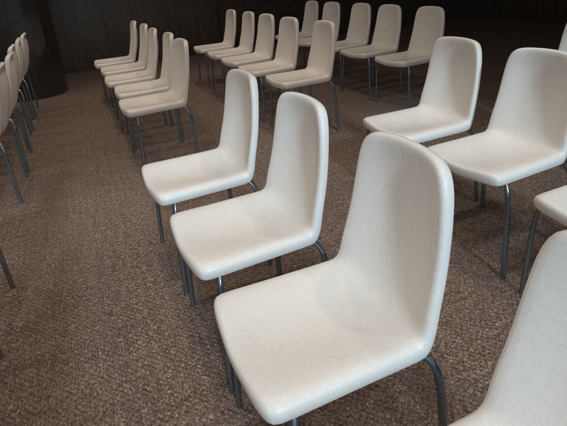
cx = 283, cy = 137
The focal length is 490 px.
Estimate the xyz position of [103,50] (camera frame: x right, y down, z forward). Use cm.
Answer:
(-299, -145, 804)

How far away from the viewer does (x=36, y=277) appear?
240 cm

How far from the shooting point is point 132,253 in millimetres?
2538

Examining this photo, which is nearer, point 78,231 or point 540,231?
point 540,231

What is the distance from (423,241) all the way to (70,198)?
2707mm

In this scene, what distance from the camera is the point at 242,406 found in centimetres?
159

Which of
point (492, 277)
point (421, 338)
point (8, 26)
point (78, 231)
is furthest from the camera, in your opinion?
point (8, 26)

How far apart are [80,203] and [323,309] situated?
2328 millimetres

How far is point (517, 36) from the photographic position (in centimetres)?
791

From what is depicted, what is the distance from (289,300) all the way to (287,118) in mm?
747

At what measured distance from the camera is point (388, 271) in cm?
135

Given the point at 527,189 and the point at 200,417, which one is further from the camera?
the point at 527,189

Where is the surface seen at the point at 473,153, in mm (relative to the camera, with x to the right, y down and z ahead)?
(886, 75, 2266)

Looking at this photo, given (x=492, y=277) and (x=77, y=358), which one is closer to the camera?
(x=77, y=358)

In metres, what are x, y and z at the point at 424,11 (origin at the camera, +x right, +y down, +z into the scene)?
(1.35, -1.21, 4.63)

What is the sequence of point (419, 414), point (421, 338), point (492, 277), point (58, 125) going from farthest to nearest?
point (58, 125), point (492, 277), point (419, 414), point (421, 338)

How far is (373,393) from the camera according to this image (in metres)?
1.60

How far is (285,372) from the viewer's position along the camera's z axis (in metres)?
1.11

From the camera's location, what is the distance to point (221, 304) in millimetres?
1347

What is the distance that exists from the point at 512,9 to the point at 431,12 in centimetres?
623

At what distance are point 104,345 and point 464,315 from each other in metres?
1.42

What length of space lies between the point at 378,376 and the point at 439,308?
0.69 feet

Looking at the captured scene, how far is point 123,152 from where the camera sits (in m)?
4.05
